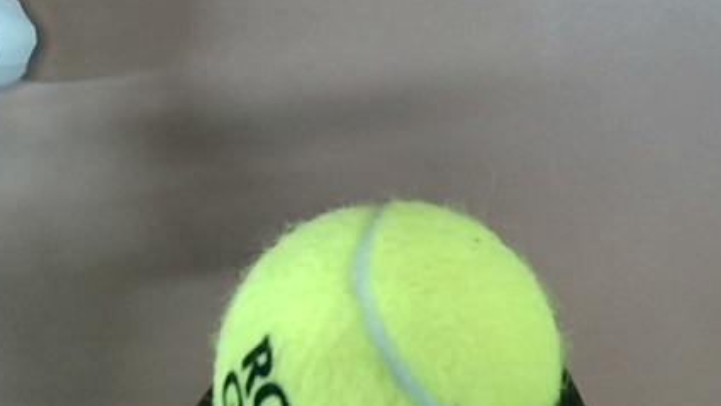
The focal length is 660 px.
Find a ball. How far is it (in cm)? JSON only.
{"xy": [391, 342], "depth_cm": 10.3}
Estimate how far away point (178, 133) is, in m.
0.464
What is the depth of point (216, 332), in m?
0.490
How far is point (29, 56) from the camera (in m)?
0.468
